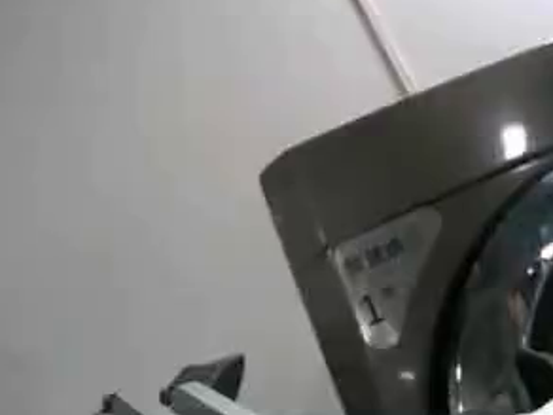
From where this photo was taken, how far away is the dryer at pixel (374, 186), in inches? 26.7
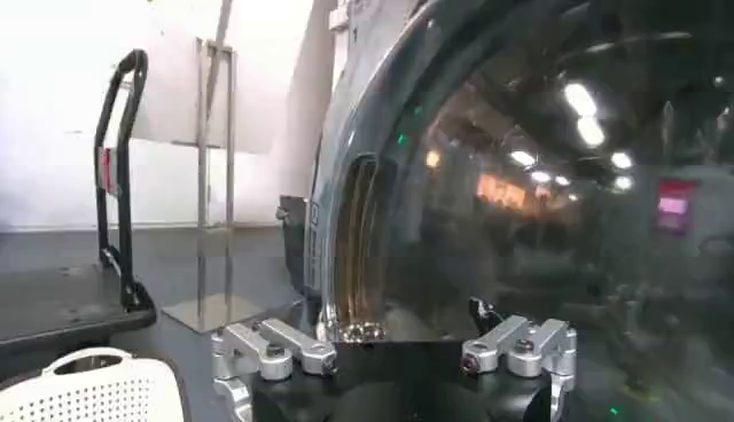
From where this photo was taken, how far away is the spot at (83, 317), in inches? 37.1
